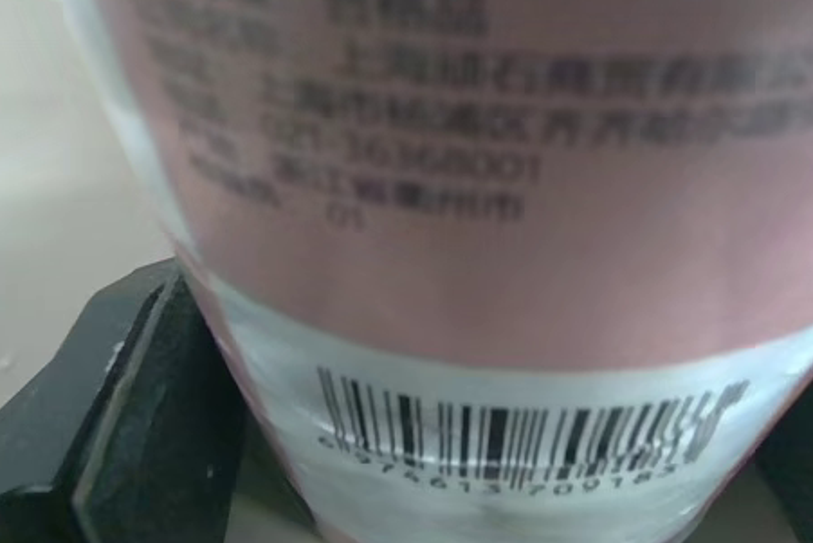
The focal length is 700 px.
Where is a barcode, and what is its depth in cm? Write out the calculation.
Position in the image: (511, 446)
Endpoints: (329, 425), (712, 437)
Size in the image = √((712 − 329)² + (437 − 425)²) = 383 px
Real size ≈ 3.1 cm
Depth = focal length × real size ÷ size in the image = 700 × 3.1 ÷ 383 = 5.7 cm
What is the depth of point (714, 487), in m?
0.066
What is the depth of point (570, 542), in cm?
6.3
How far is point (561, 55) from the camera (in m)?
0.036
